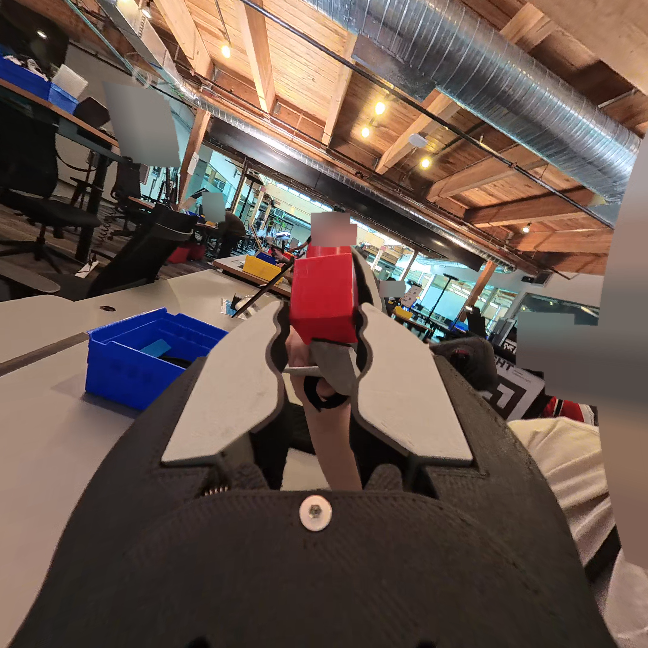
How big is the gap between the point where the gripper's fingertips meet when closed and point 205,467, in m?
0.096

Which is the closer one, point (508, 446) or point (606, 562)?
point (508, 446)

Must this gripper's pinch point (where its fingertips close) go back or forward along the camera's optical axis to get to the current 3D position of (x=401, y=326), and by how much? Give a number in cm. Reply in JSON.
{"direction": "back", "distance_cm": 3.5}

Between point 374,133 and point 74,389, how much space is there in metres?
5.908

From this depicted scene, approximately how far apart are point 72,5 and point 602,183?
703.6cm

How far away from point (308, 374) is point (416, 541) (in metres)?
0.132

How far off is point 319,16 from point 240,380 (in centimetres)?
456.3

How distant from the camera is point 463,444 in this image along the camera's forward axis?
0.066 metres

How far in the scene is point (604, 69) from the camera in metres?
2.304

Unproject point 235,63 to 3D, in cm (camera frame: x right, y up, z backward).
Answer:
(-155.7, 457.0, -477.8)

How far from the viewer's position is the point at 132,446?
64 mm

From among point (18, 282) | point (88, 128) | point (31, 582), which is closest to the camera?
point (31, 582)

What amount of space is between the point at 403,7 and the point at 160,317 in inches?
95.72

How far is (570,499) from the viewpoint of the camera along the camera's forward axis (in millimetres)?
295

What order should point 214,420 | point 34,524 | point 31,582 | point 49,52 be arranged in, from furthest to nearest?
point 49,52
point 34,524
point 31,582
point 214,420

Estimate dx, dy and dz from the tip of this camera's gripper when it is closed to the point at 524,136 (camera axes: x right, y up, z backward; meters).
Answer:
(1.639, 1.522, -2.071)

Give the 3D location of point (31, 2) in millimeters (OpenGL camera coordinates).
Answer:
(-4695, 5172, -4370)

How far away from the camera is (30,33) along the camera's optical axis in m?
4.584

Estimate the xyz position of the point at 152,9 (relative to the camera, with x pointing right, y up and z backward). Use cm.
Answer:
(-261.5, 479.4, -415.0)

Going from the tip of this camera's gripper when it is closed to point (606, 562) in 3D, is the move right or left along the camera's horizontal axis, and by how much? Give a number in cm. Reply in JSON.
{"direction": "right", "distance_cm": 27.2}

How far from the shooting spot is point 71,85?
1.599m

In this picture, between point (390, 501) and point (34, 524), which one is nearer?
point (390, 501)

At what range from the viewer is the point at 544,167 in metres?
3.717

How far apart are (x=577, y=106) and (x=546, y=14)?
65.7 cm

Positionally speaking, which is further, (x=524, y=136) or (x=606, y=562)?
(x=524, y=136)

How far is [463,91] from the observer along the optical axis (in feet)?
6.667

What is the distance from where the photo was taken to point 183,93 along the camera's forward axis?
4.878m
